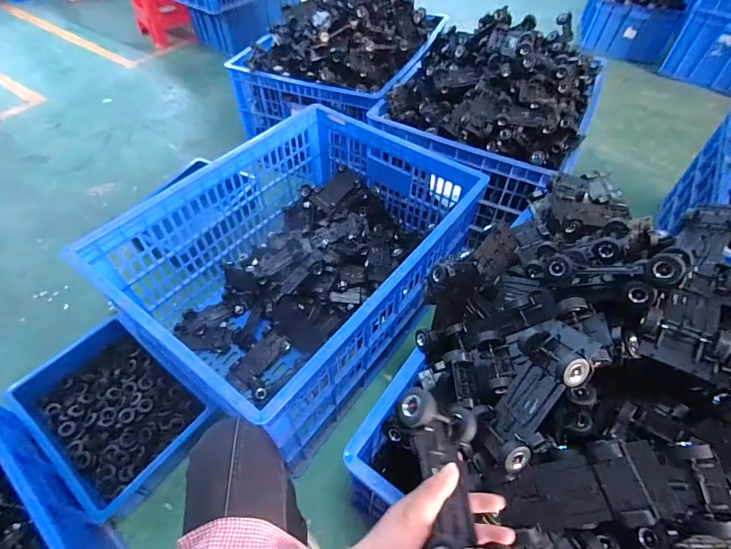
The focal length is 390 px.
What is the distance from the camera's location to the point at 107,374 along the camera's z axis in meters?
1.03

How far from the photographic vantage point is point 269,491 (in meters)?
0.56

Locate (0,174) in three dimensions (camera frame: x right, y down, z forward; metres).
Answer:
(-1.467, -0.403, 1.546)

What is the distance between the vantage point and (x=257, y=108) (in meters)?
1.47

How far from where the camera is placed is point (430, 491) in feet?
1.09

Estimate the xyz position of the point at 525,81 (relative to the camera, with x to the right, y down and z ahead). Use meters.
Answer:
(0.457, -0.552, 1.098)

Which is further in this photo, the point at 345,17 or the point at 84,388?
the point at 345,17

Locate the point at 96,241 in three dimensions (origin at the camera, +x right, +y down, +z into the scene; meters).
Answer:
(-0.602, -0.074, 0.864)

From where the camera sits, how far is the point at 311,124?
1227 mm

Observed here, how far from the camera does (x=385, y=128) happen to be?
3.854ft

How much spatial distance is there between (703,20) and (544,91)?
1.52 m

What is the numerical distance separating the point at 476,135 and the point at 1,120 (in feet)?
7.45

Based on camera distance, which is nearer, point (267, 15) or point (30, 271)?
point (30, 271)

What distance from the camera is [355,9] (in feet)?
4.33

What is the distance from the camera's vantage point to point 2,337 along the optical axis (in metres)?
1.17

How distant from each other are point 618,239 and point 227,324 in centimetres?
100.6

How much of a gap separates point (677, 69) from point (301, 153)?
2055 mm

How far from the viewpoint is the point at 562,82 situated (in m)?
1.09

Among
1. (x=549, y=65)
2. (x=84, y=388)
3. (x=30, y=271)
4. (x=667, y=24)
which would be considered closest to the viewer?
(x=84, y=388)

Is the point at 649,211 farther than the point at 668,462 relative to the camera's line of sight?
Yes

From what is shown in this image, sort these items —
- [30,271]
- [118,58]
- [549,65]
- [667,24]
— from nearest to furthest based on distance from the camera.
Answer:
[549,65], [30,271], [667,24], [118,58]

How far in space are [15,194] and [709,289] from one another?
6.850ft

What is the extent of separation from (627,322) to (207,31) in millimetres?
2608
